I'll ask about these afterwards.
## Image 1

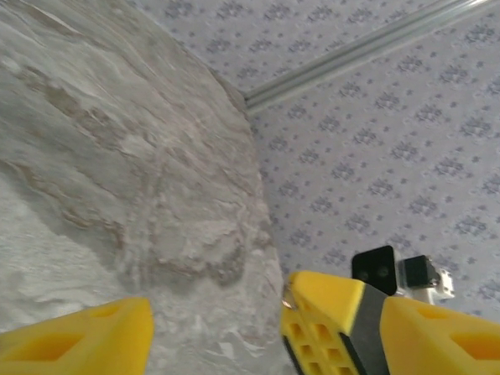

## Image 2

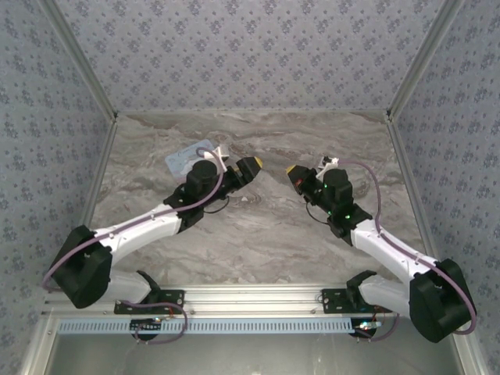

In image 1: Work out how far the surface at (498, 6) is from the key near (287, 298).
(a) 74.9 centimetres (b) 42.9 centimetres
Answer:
a
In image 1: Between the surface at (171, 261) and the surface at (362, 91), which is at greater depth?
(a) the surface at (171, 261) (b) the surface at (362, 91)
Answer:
b
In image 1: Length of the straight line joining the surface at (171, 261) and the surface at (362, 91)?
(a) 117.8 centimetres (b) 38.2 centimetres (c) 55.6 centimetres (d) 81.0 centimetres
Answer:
c
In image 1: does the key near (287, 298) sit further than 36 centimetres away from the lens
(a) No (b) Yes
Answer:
a
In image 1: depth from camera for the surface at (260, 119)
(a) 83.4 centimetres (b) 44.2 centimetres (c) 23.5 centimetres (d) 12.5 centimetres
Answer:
a
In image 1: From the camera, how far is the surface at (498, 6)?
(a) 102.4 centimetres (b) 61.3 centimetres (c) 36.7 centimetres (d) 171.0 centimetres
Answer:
b
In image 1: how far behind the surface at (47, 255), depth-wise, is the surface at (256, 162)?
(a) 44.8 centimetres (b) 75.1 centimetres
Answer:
a
